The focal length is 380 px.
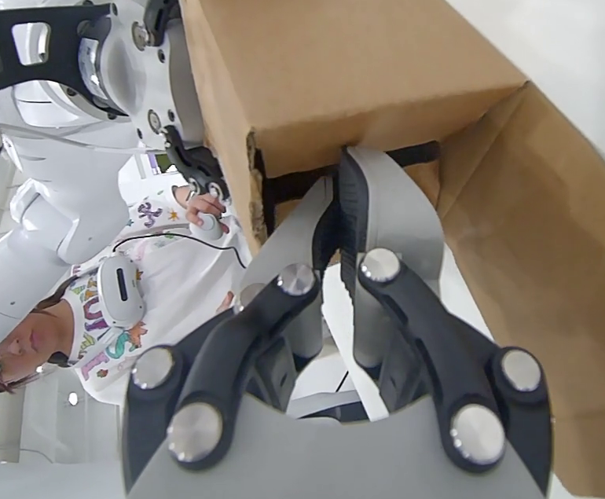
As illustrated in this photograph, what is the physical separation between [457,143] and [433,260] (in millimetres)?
57

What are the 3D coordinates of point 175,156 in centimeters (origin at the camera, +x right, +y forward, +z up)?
(-5.7, 17.2, 4.2)

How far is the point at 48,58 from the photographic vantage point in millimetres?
185

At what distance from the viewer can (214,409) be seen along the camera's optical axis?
67 millimetres

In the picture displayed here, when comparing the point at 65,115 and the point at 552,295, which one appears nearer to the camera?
the point at 552,295

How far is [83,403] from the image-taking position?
4855mm

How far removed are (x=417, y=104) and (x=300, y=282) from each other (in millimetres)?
52

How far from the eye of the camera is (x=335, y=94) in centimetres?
8.5

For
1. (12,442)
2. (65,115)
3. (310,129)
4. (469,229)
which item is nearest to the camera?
(310,129)

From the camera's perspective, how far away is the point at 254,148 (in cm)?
8.6

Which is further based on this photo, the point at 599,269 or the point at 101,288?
the point at 101,288

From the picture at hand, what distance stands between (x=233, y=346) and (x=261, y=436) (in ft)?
0.05

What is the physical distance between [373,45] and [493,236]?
7.6 centimetres

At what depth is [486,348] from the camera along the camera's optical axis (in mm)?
72

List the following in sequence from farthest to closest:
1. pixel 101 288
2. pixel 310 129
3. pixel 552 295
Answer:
pixel 101 288 → pixel 552 295 → pixel 310 129

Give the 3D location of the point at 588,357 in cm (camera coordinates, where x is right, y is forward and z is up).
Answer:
(8.0, 10.1, -3.2)

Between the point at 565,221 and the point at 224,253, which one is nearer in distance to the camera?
the point at 565,221

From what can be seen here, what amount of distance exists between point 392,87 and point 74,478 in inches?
21.38

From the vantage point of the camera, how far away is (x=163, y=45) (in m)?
0.14

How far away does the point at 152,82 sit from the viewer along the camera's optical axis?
0.539 ft

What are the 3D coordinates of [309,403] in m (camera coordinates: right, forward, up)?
(0.012, 0.637, -0.234)

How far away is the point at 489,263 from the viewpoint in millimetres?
130
